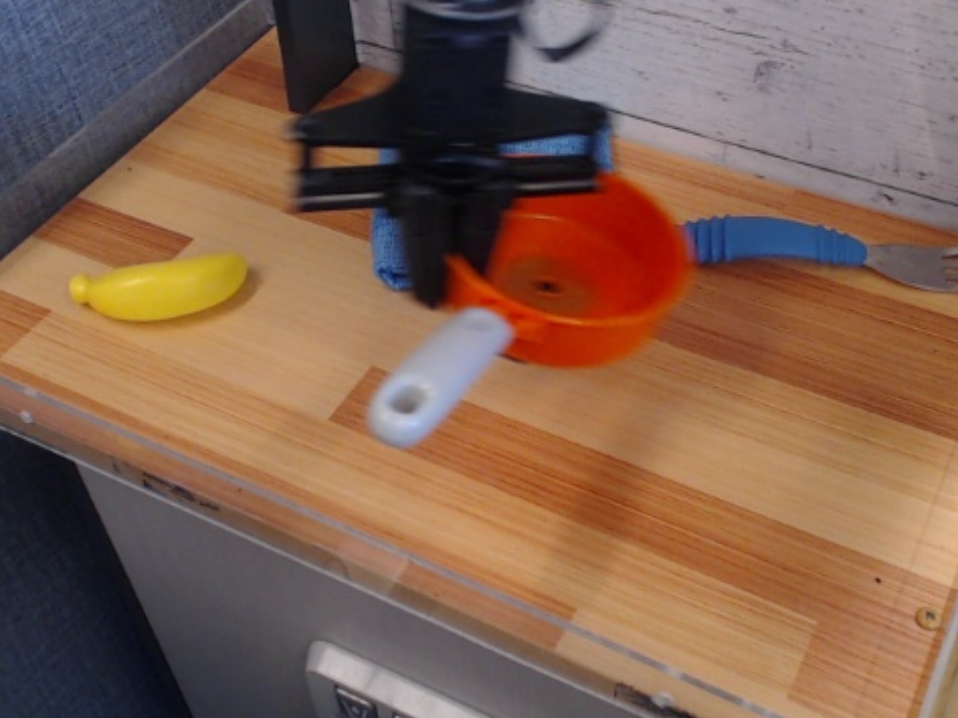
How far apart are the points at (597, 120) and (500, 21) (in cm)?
5.7
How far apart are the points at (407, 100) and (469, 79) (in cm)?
3.3
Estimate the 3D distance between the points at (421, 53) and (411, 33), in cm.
1.7
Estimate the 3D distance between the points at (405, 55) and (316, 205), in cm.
5.5
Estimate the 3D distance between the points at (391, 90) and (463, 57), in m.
0.04
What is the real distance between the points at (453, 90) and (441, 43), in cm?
1.6
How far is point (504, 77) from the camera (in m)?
0.37
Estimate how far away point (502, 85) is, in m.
0.37
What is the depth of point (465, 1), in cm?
34.7
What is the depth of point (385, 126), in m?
0.38
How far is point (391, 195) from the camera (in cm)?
39.3
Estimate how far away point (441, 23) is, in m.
0.35
